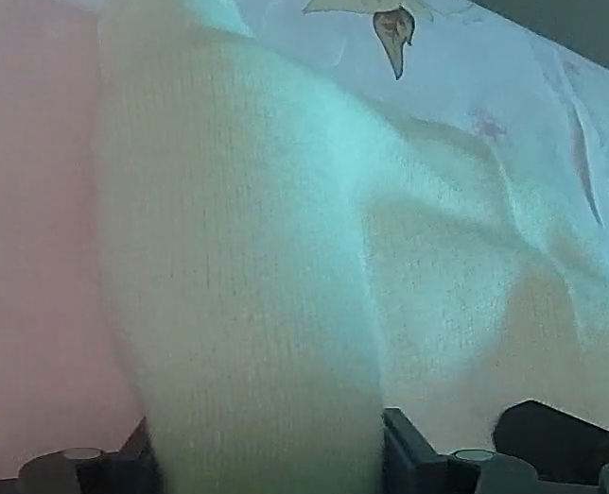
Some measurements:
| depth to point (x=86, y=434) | 0.16 m |
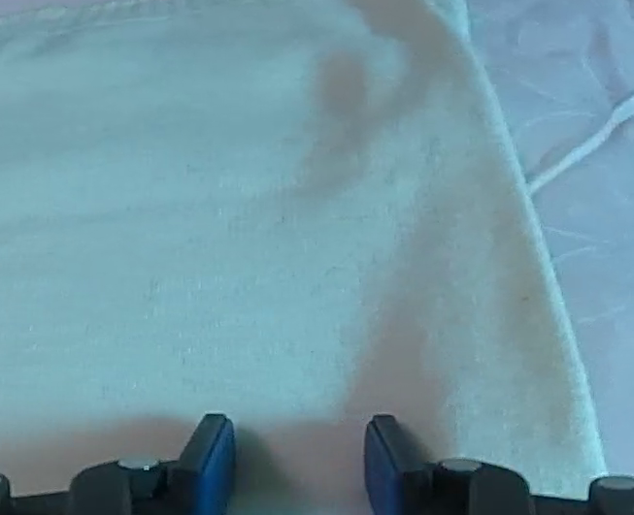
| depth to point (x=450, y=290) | 0.19 m |
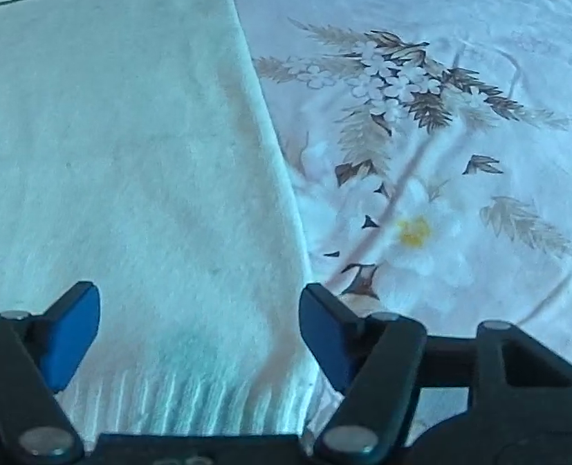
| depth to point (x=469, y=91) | 0.30 m |
